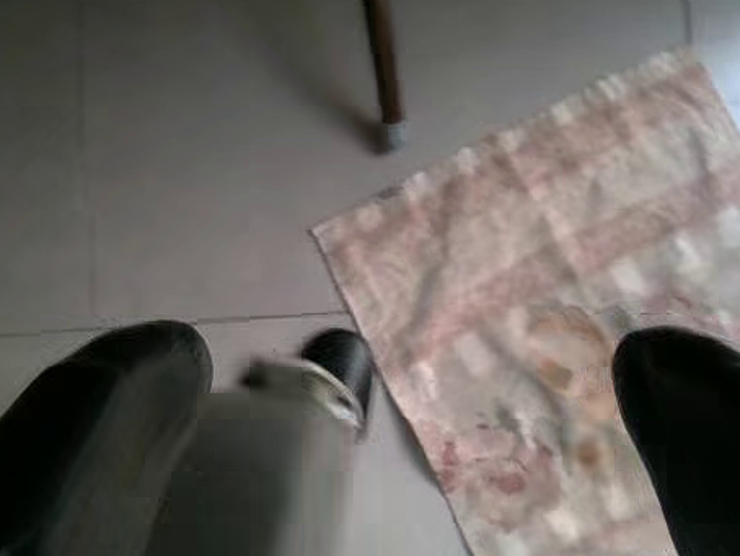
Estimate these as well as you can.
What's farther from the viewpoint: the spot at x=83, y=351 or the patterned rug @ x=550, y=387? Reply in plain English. Comparing the spot at x=83, y=351 with the patterned rug @ x=550, y=387, the object at greater depth is the patterned rug @ x=550, y=387.
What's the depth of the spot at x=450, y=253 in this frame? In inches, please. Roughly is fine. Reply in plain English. In this image, the depth of the spot at x=450, y=253 is roughly 24 inches.
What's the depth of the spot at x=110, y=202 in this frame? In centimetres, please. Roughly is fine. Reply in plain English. The spot at x=110, y=202 is at a depth of 64 centimetres.
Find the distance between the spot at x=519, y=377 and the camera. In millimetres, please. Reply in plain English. The spot at x=519, y=377 lies at roughly 607 millimetres from the camera.
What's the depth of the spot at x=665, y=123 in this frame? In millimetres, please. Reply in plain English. The z-distance from the camera to the spot at x=665, y=123 is 615 millimetres.
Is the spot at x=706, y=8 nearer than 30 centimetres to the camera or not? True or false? False.
